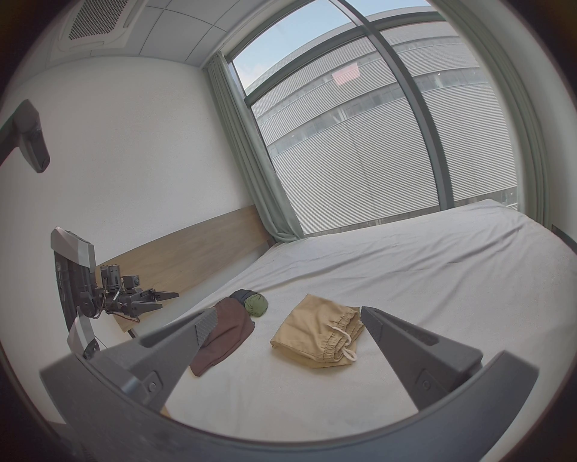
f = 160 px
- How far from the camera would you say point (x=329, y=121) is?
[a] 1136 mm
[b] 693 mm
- a
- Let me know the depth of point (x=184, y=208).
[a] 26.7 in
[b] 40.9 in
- b
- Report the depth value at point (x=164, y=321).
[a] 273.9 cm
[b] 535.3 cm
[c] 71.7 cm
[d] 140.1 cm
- c
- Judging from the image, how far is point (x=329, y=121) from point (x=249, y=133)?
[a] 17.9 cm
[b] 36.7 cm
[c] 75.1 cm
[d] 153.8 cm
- c
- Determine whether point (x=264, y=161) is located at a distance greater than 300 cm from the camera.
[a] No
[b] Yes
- a
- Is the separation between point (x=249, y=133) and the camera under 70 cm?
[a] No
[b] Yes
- a
